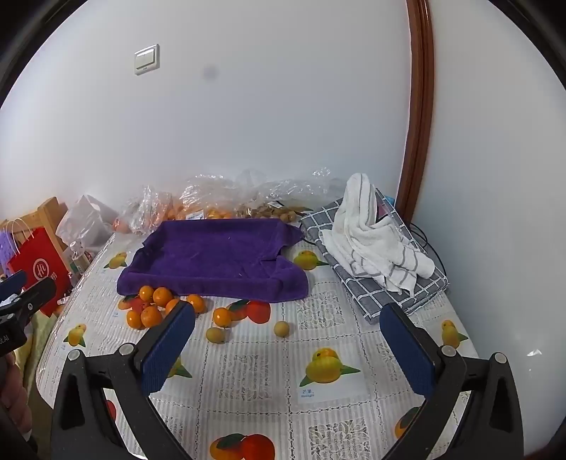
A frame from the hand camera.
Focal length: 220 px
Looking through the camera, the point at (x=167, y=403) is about 0.210 m away.
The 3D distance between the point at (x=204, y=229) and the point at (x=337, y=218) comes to 0.333 m.
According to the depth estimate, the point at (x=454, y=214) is 0.434 m from the camera.
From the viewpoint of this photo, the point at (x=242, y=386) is 0.248 m away.
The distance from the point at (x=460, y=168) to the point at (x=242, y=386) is 0.629 m.
